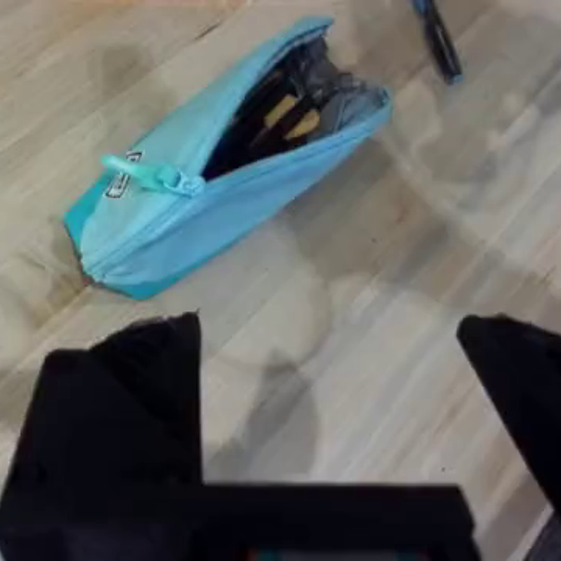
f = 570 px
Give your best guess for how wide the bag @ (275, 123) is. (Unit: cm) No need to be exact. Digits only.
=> 9
